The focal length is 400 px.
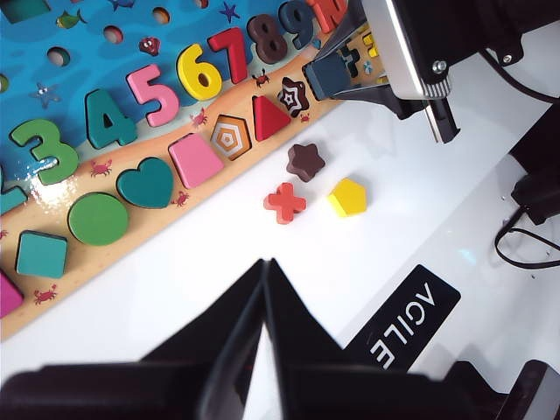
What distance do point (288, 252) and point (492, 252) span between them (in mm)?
273

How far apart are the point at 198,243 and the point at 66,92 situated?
12.0cm

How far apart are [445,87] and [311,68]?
11.7 cm

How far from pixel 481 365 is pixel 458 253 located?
113mm

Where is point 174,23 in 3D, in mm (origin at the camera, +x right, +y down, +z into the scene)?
(-73, -122, 259)

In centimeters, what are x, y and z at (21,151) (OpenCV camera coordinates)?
(-14.2, -3.2, 21.3)

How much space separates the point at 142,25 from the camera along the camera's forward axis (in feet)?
0.811

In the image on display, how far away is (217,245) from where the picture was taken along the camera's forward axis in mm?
280

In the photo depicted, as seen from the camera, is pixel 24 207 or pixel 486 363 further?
pixel 486 363

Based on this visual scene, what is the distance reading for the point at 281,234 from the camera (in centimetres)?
30.4

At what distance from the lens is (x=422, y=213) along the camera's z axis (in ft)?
1.208

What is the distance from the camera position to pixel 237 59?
0.910ft

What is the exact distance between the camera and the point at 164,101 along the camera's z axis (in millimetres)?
250

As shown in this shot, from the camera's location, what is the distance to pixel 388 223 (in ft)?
1.145

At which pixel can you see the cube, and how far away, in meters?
(328,76), 0.315 meters

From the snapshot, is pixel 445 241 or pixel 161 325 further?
pixel 445 241

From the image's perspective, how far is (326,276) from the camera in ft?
1.025
